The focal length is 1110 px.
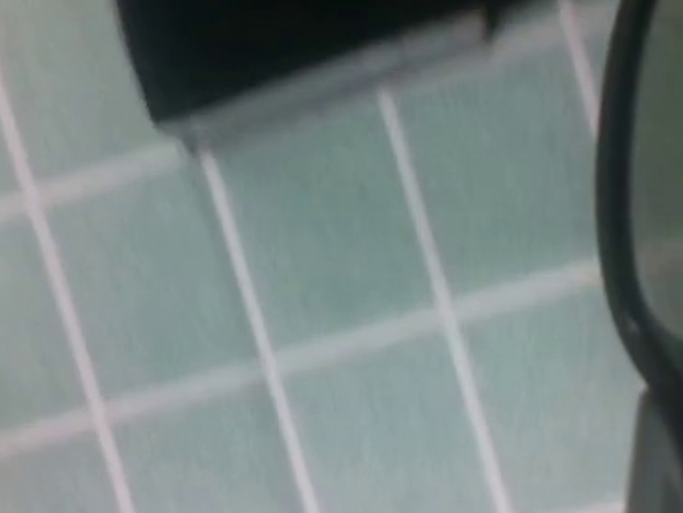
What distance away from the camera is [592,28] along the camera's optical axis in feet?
0.760

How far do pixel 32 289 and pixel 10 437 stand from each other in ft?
0.109

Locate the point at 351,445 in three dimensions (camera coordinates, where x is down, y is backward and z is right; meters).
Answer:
(0.041, -0.241, 0.002)

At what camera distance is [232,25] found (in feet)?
0.662

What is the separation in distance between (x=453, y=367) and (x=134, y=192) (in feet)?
0.257

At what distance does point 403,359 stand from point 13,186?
0.303ft

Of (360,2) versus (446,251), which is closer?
(360,2)

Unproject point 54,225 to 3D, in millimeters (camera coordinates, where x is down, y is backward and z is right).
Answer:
(-7, -242, -62)

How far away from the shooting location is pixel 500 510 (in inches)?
9.44

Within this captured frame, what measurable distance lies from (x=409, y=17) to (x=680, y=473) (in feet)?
0.391

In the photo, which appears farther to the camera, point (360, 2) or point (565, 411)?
point (565, 411)

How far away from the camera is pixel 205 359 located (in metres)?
0.242

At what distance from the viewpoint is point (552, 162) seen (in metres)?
0.234

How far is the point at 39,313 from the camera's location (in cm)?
24.3

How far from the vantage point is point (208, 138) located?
234mm

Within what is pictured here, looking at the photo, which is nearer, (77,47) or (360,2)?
(360,2)

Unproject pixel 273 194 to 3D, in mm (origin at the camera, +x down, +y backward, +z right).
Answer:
(-13, -238, -15)

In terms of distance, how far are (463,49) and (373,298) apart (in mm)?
55

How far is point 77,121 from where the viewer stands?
24.0cm

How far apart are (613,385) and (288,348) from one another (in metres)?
0.069

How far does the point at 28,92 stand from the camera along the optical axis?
9.46 inches
